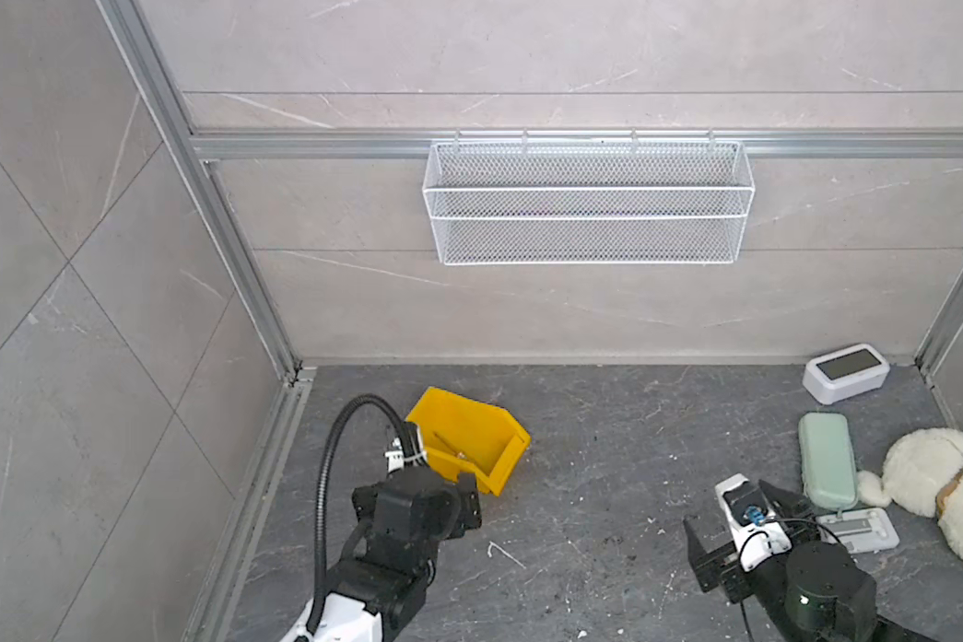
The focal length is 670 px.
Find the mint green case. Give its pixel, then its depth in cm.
(828, 456), 106.2 cm
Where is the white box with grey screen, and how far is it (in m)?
(841, 373), 1.145 m
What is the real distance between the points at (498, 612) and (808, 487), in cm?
50.0
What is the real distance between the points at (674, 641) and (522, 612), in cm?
21.1
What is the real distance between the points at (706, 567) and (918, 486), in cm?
47.1
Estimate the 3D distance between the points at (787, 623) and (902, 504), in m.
0.489
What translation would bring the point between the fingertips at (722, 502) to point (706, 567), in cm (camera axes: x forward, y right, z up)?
-7.3, -3.3, -5.9
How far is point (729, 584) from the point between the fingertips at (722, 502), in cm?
11.0
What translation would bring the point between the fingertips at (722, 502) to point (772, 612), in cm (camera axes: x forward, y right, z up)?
-11.4, 2.4, -9.4
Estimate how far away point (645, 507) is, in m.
1.040
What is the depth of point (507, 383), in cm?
120.7
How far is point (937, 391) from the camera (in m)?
1.265
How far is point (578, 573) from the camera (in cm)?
96.5
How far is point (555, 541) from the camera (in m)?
1.004
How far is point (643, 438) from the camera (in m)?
1.126
